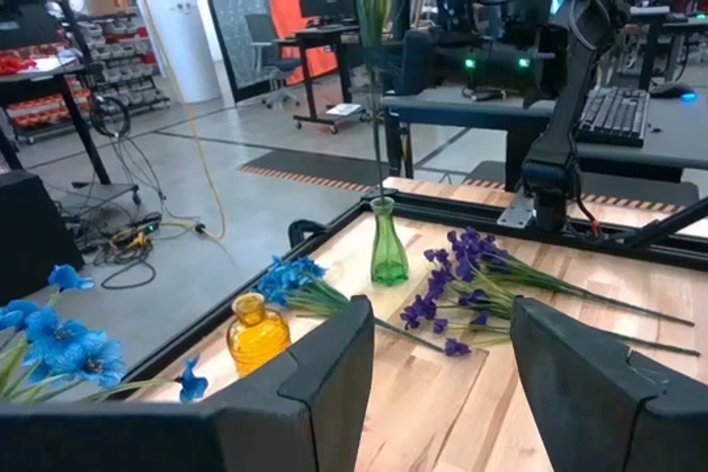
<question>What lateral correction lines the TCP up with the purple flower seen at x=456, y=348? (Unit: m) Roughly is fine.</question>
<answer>0.05 m to the right</answer>
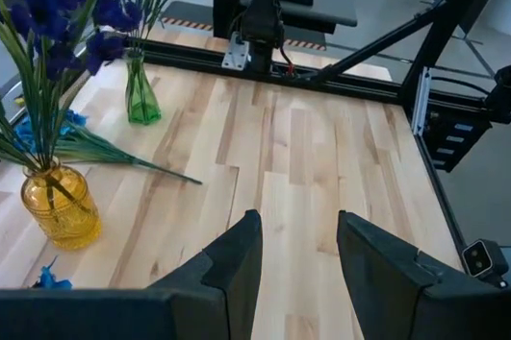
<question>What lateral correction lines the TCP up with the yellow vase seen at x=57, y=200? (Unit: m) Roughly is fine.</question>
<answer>0.25 m to the left</answer>
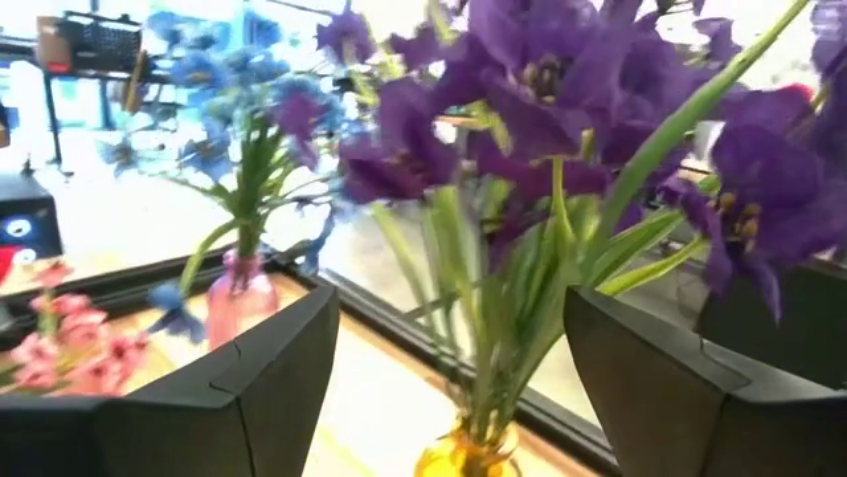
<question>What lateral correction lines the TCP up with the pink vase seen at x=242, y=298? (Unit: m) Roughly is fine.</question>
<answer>0.16 m to the left</answer>
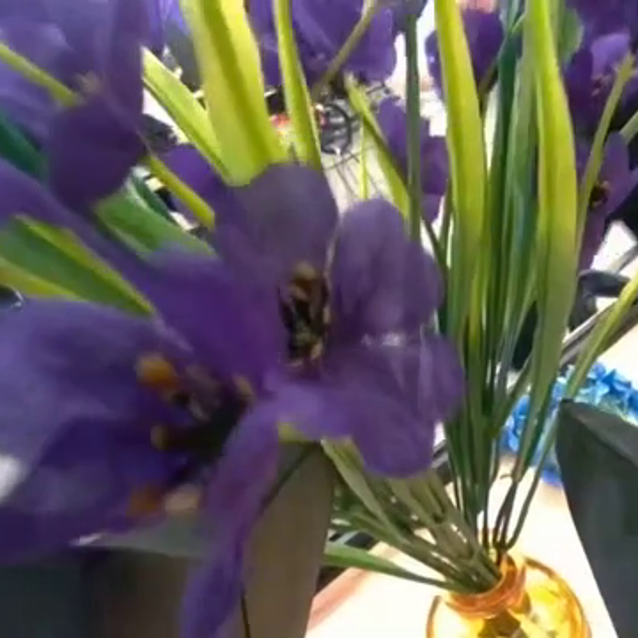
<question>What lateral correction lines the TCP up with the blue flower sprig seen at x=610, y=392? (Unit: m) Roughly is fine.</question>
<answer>0.13 m to the right</answer>
